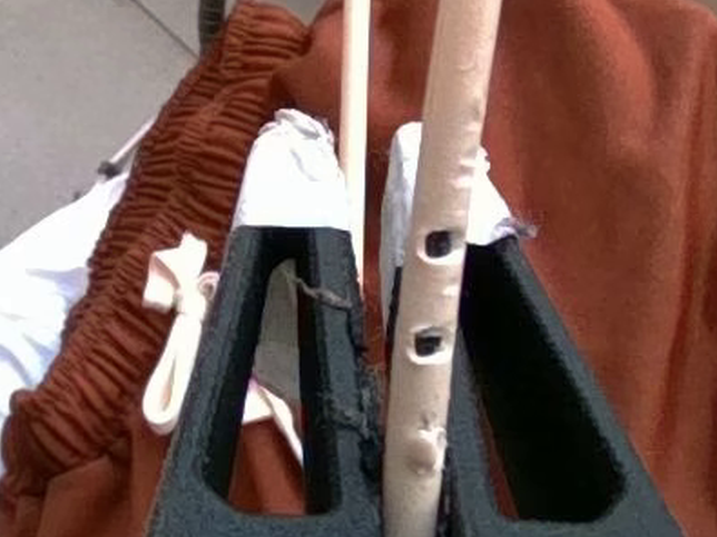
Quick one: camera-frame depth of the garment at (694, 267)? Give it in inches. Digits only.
15.8

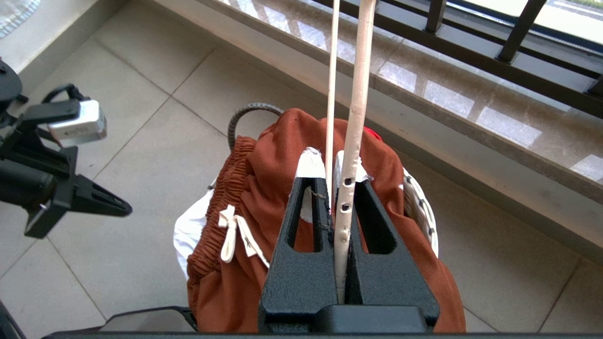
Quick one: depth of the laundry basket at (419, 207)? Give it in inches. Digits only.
15.4

